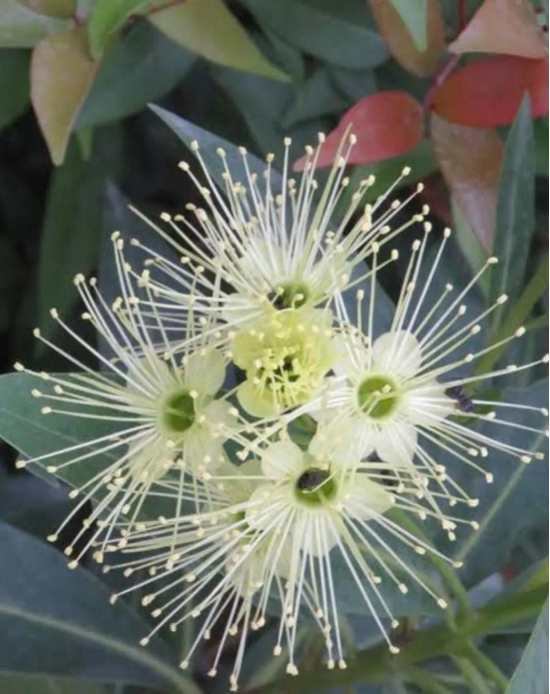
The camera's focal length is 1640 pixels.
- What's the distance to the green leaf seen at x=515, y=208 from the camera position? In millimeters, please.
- About 252 millimetres.
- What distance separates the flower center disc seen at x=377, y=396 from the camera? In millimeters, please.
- About 214 millimetres.
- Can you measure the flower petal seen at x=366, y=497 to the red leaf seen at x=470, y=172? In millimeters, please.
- About 66 millimetres.
